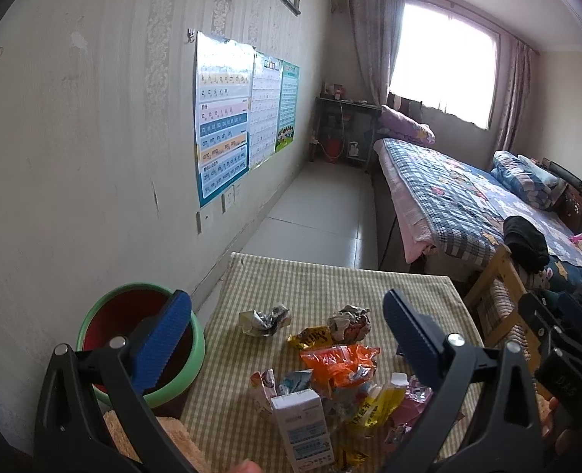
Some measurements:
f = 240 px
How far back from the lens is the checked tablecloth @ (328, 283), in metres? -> 0.484
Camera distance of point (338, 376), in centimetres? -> 24.1
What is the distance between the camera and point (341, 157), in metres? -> 2.552
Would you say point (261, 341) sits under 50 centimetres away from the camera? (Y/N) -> Y.
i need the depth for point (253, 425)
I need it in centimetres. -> 24.3
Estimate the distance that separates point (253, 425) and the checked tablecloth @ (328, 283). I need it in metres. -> 0.317
